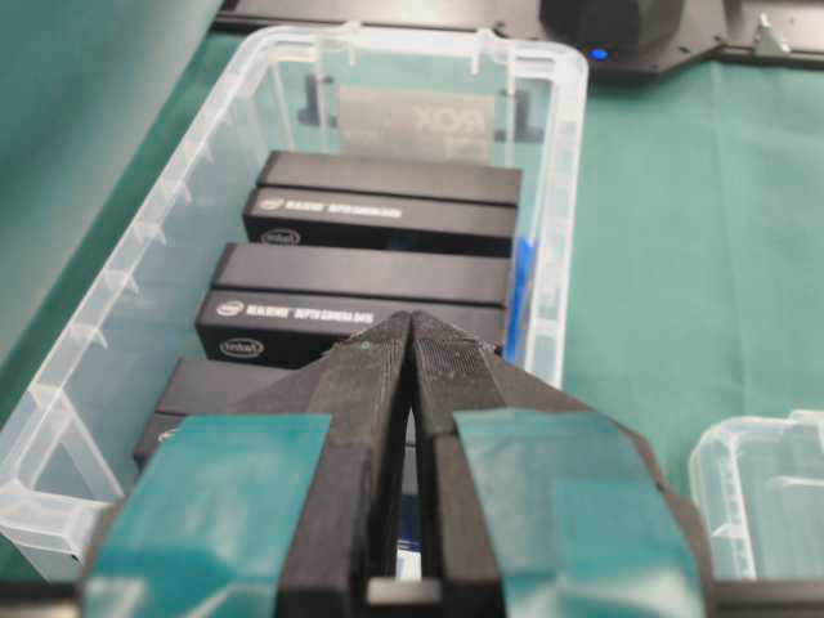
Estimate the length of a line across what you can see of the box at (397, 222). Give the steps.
Actual size ~ 13.5 cm
Opposite edges: (243, 214), (513, 229)
Apparent size = sqrt((513 - 243)**2 + (229 - 214)**2) = 270 px
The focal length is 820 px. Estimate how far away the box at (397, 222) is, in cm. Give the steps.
Depth = focal length * actual size / apparent size = 820 * 13.5 / 270 = 41.0 cm
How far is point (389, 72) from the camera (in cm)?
44.7
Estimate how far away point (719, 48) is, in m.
0.685
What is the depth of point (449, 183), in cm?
42.4
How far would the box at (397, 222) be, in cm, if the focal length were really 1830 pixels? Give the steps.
Depth = focal length * actual size / apparent size = 1830 * 13.5 / 270 = 91.5 cm
